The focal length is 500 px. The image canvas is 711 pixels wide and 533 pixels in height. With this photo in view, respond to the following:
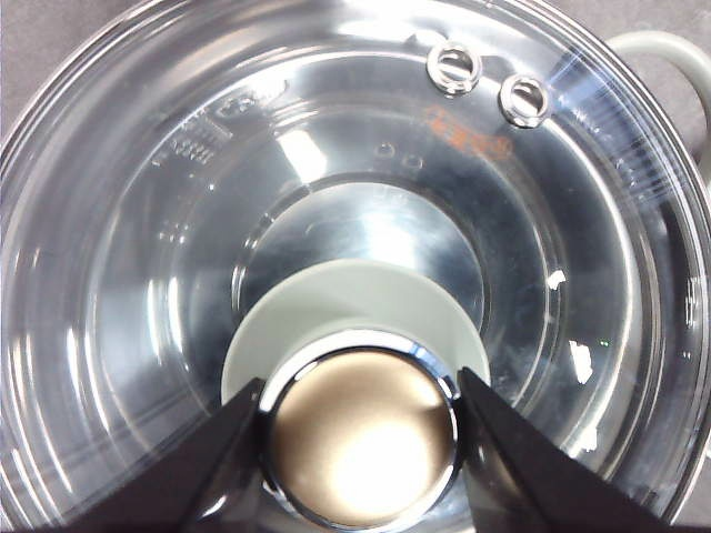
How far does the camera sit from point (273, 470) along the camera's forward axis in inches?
3.20

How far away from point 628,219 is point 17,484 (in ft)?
0.73

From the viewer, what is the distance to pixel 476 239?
0.839 ft

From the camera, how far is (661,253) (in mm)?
181

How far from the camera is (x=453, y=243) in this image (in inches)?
10.17

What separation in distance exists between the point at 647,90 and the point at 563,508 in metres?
0.15

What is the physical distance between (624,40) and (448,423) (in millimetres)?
161

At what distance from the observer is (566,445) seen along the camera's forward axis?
20.8 cm

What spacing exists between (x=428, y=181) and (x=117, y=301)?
146 mm

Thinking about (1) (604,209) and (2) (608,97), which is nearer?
(2) (608,97)

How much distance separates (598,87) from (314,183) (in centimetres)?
13.3

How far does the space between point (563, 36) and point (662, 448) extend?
147 mm

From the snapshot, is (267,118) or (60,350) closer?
(60,350)

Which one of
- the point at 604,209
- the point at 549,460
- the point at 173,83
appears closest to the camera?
the point at 549,460

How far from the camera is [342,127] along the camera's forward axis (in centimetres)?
21.3

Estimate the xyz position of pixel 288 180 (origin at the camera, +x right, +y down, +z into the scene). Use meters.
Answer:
(-0.038, -0.040, 0.238)

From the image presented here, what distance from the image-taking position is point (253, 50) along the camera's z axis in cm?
16.3

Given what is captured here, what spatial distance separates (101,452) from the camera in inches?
7.15

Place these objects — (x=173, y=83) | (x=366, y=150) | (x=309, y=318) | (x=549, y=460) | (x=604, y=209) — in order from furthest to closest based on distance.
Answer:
(x=366, y=150) > (x=604, y=209) > (x=173, y=83) > (x=309, y=318) > (x=549, y=460)

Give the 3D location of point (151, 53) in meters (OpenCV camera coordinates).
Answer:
(-0.066, -0.064, 0.154)

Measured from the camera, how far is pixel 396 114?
0.20m

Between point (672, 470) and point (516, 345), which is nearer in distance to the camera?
point (672, 470)

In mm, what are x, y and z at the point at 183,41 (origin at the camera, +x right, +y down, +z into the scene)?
(-57, -68, 154)
